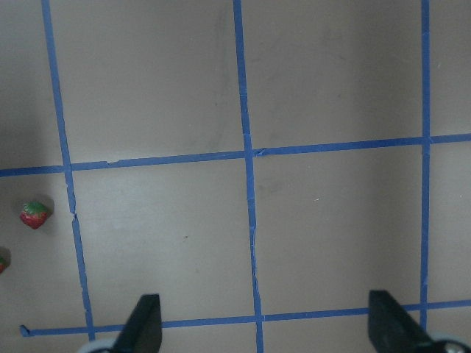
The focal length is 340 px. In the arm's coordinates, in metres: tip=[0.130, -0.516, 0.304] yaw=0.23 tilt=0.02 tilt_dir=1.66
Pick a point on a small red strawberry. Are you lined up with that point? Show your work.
Small red strawberry: pixel (34, 213)
Spot straight below the gripper: (247, 201)
Error right in the image ≈ -0.276 m
Error up in the image ≈ -0.006 m
Image right, in the arm's axes = (cos(yaw), sin(yaw)) = (cos(0.23), sin(0.23)) = (0.974, 0.228)
Image up, in the arm's axes = (-sin(yaw), cos(yaw)) = (-0.228, 0.974)
Move = error right × image right + error up × image up = -0.276 × (0.974, 0.228) + (-0.006) × (-0.228, 0.974) = (-0.267, -0.069) m
Target = tip + move = (0.130, -0.516) + (-0.267, -0.069) = (-0.137, -0.585) m
Distance to move = √((-0.267)² + (-0.069)²) = 0.276 m
Lined up (within 0.02 m)? 0.276 ≥ 0.02, so no
